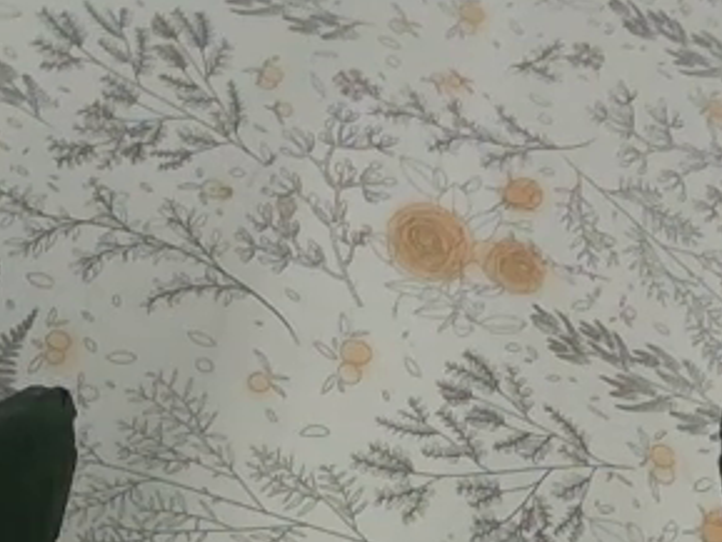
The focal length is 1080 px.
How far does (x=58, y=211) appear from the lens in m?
0.44

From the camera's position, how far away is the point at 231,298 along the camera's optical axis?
440 mm

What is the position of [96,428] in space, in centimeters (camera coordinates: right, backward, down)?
(-9.8, -40.3, 5.8)

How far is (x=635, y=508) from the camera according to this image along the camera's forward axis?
0.44 metres

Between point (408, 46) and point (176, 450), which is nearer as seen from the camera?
point (176, 450)

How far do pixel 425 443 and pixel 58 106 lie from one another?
21.1cm

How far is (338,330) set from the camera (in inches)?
17.53

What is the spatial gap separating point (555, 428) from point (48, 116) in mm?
251

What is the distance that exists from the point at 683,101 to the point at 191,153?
10.15 inches

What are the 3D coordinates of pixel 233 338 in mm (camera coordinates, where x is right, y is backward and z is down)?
(-50, -433, 27)

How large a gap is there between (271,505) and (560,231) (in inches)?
7.40

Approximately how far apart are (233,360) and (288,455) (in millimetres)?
44

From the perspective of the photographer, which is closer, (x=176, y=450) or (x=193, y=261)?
(x=176, y=450)

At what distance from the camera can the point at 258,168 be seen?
1.549 feet

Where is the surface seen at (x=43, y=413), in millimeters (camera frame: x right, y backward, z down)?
(-40, -140, 18)

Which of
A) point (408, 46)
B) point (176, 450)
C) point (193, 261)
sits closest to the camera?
point (176, 450)

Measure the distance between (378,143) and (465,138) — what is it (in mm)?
44

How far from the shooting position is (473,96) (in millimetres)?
520

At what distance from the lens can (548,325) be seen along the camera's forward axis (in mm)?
469

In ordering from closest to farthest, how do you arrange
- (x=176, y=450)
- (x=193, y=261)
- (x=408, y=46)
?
1. (x=176, y=450)
2. (x=193, y=261)
3. (x=408, y=46)

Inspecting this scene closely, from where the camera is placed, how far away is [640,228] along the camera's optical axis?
0.51 metres

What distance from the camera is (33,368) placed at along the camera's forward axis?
0.41 m
